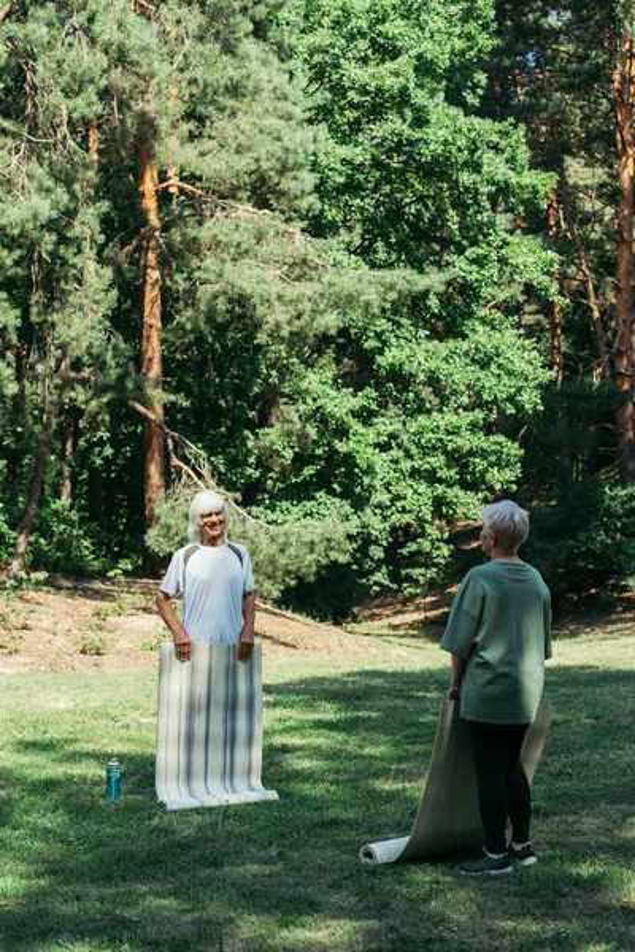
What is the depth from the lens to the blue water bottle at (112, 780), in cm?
811.3
